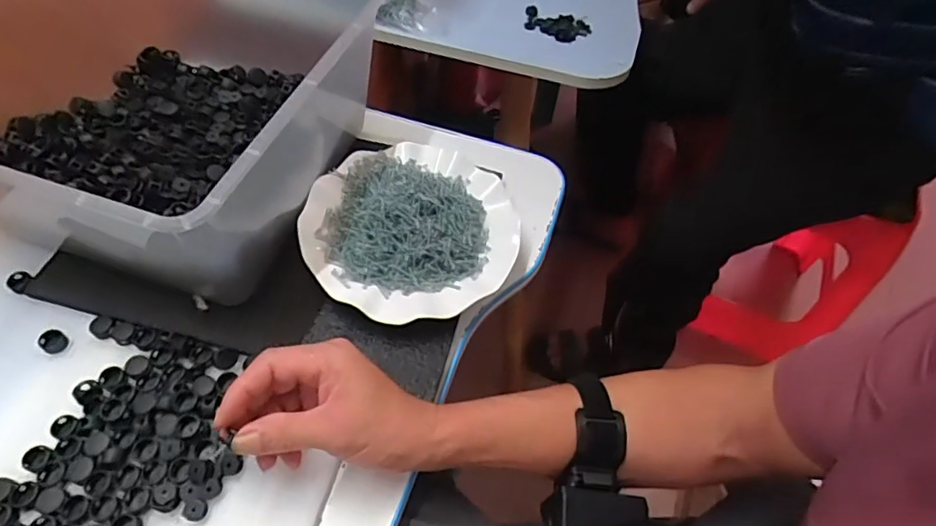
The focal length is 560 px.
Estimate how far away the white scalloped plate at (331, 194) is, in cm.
48.0
